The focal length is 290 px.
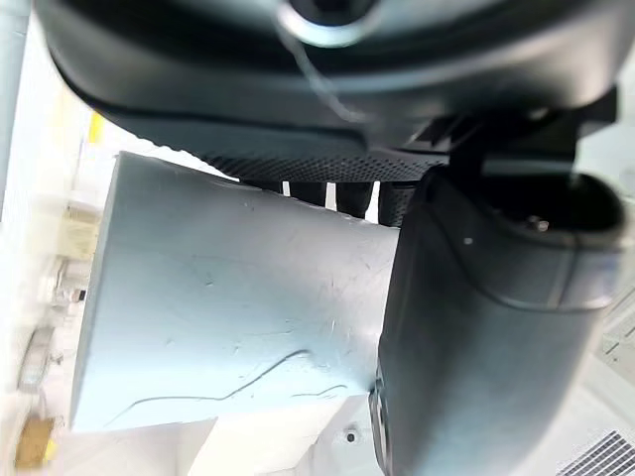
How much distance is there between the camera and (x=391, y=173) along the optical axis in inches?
2.98

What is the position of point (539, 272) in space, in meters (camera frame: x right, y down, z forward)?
(0.031, 0.003, 0.044)

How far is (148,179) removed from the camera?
6.6cm

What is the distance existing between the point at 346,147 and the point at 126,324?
62 mm

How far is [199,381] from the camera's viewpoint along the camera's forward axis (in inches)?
2.85

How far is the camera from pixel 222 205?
0.07 m

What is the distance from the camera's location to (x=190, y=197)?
0.232ft

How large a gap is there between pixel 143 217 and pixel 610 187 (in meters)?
0.09

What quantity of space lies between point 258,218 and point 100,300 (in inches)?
1.51

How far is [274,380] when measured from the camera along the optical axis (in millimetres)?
81

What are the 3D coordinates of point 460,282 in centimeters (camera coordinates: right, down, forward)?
(2.2, 0.5, 5.1)

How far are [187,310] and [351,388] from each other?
0.05m

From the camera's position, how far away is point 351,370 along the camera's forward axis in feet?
0.30

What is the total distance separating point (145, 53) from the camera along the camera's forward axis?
0.04 metres

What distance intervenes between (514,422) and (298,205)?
69mm

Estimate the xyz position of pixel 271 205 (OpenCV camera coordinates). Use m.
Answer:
(-0.016, -0.013, 0.080)

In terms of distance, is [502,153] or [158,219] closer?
[502,153]

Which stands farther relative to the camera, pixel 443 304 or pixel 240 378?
pixel 240 378

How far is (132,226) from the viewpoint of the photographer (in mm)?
65

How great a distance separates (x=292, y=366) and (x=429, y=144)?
0.07 meters
